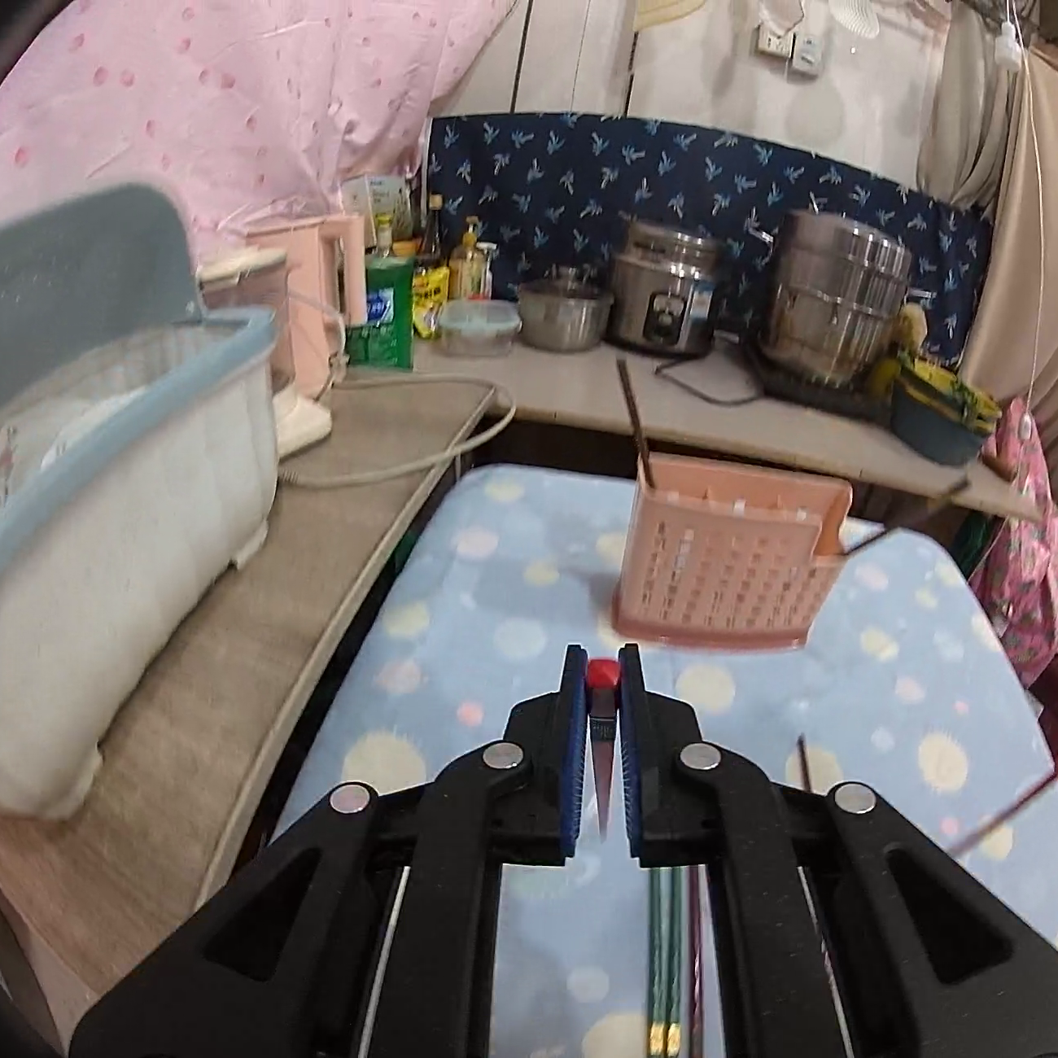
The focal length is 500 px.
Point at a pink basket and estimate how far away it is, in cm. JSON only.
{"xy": [733, 556], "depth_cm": 37.1}
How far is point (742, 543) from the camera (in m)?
0.361
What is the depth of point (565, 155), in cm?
93.0
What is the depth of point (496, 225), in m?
1.067
